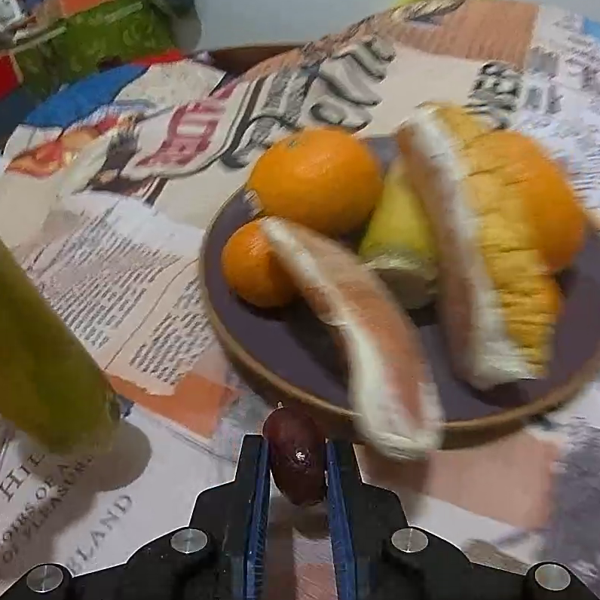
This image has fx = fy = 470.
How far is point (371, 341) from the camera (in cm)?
11.7
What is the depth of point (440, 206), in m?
0.15
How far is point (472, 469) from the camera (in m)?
0.14
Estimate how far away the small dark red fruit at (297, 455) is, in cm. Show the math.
True size ≈ 2.7 cm
Opposite edges: (287, 408), (309, 504)
Size in the image = √((309 − 287)² + (504 − 408)²) = 98 px
Distance = focal length × true size / size in the image = 470 × 2.7 / 98 = 12.9 cm
